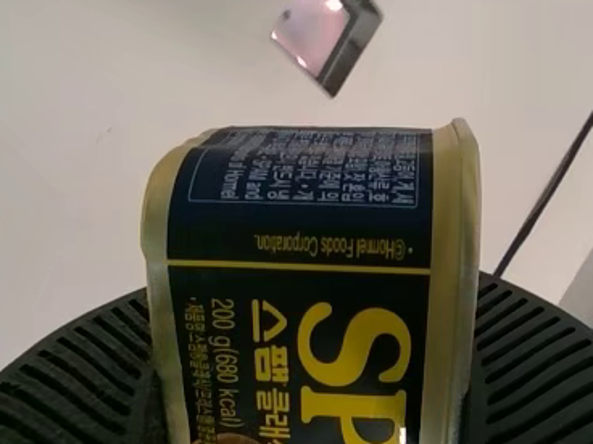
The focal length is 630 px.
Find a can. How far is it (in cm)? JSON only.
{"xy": [313, 253], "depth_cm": 8.9}
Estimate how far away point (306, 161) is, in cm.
9.4
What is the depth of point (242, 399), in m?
0.098
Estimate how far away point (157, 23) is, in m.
0.232
